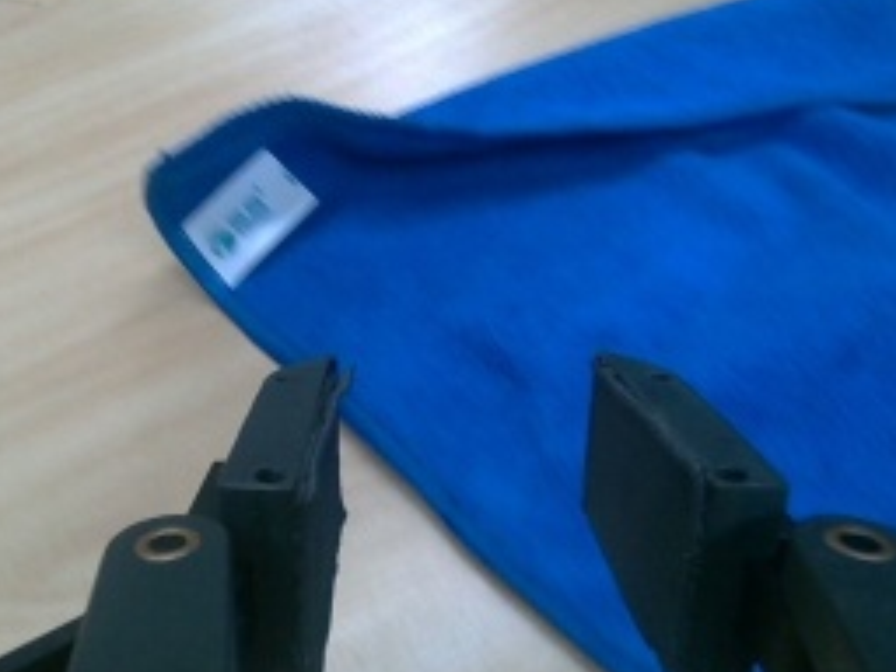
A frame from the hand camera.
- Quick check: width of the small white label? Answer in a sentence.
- Side to side, the width of the small white label is about 0.023 metres.
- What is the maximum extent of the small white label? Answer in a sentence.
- At full length, the small white label measures close to 0.034 metres.
